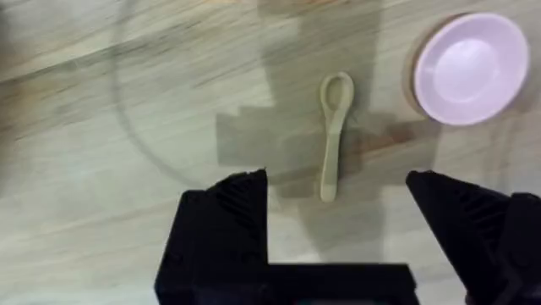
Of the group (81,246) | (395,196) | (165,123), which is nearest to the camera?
(165,123)

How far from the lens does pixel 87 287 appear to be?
0.323 metres

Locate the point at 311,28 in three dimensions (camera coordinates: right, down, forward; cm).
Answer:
(3.2, -9.2, 22.4)

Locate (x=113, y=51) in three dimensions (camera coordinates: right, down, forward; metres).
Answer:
(-0.117, -0.079, 0.233)

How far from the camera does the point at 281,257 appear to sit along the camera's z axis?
30.3cm

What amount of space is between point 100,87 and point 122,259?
6.70 inches

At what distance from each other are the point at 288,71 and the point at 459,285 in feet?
0.897

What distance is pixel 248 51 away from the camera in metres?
0.231

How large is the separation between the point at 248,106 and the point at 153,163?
9.7cm

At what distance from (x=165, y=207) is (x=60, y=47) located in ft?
0.498

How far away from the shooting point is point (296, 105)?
9.66 inches

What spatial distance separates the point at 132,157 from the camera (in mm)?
265

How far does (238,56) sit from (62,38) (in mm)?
132

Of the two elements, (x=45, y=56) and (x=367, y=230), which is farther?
(x=367, y=230)

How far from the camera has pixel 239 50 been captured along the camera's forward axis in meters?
0.231

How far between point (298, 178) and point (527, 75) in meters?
0.191

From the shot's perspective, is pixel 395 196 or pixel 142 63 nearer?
pixel 142 63

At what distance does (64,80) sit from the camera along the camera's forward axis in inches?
9.54

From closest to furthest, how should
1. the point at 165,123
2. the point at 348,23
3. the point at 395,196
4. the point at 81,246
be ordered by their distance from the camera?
the point at 348,23 < the point at 165,123 < the point at 395,196 < the point at 81,246

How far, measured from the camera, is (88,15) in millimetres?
225

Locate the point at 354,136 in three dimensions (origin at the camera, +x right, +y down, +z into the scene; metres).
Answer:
(0.072, -0.015, 0.254)

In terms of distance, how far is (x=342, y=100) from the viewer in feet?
0.795

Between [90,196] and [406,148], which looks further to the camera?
[90,196]
